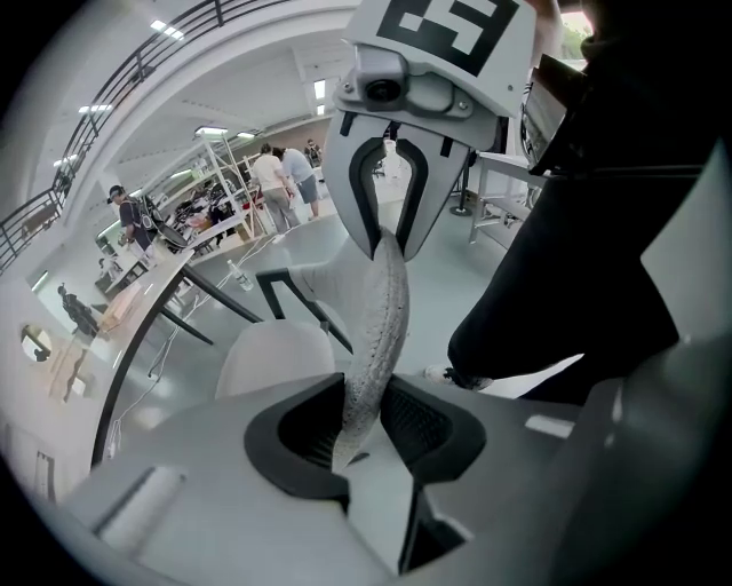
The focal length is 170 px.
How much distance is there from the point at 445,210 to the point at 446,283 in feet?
4.482

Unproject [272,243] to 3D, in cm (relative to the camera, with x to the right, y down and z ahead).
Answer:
(-117.7, -61.4, 212.4)

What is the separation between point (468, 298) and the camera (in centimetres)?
104.2

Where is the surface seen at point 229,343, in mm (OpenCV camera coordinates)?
(-1008, 423, 1103)

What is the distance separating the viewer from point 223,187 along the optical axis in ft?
5.726

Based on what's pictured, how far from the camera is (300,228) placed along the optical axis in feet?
7.488

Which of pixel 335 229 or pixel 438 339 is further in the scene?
pixel 335 229

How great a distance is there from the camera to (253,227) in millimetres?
2416

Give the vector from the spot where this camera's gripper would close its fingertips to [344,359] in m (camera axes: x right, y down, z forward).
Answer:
(-0.099, 0.356, 0.835)

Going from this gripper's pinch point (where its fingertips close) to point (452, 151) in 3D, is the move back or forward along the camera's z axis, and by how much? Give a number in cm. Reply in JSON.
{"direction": "back", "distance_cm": 2.1}

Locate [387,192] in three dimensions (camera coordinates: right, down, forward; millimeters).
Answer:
(525, -1913, 3144)

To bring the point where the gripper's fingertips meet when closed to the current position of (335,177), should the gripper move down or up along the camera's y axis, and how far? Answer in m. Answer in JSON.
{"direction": "up", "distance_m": 0.134}

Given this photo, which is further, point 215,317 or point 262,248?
point 262,248

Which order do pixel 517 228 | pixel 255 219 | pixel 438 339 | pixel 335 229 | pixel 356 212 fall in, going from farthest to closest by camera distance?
pixel 255 219
pixel 335 229
pixel 517 228
pixel 438 339
pixel 356 212

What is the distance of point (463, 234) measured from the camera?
153.7cm

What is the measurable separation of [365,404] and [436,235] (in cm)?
179.5

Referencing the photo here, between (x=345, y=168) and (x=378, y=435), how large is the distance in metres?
0.883

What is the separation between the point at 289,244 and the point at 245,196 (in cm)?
161.7

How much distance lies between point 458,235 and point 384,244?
1.768m

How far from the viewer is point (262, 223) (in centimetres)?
265.2

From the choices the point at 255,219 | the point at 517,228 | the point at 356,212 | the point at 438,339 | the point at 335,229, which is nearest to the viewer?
the point at 356,212

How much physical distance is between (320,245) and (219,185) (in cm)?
188.0

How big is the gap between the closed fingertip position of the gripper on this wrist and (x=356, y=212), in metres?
0.113

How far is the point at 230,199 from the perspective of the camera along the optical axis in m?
1.891

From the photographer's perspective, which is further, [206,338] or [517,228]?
[517,228]

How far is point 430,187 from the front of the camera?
0.106 metres

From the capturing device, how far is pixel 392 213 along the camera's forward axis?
2.343m
